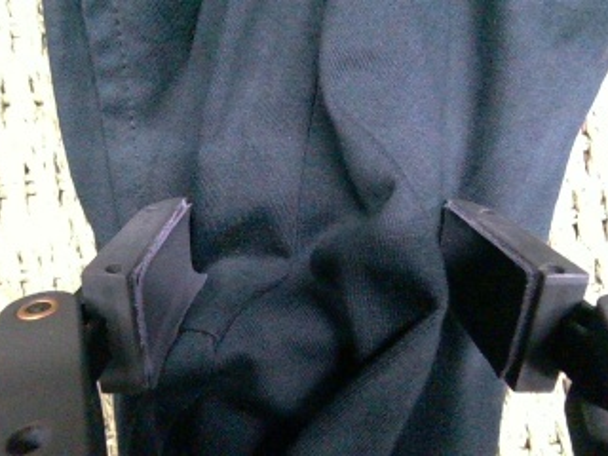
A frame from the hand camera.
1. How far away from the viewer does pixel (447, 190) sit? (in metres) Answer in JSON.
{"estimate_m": 0.110}
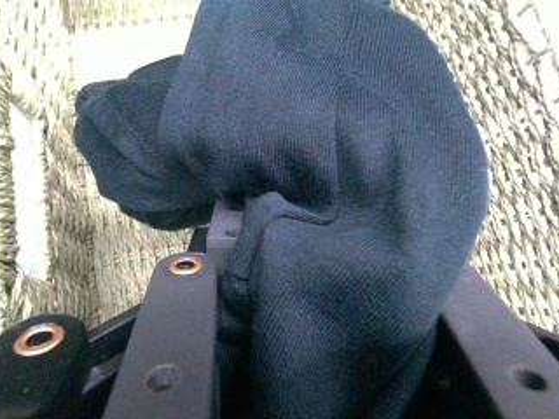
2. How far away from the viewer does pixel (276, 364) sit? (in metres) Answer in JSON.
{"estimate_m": 0.065}
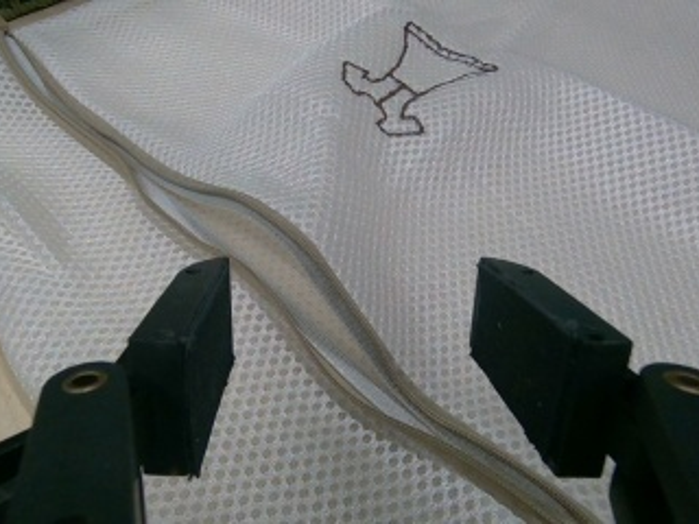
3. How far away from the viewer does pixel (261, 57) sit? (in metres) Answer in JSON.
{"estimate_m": 0.245}
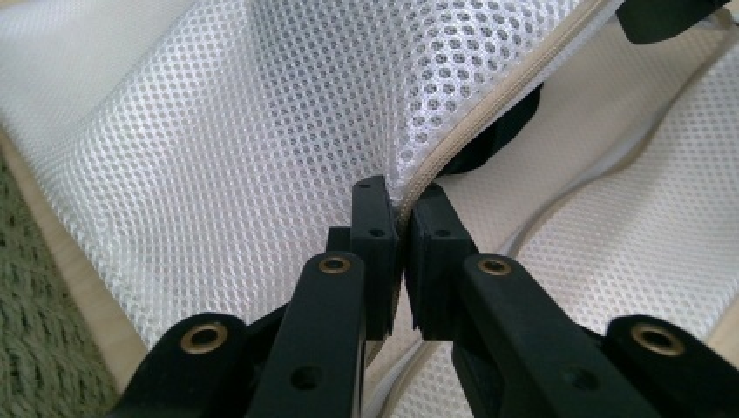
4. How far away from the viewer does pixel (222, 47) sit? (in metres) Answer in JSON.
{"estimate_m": 0.166}
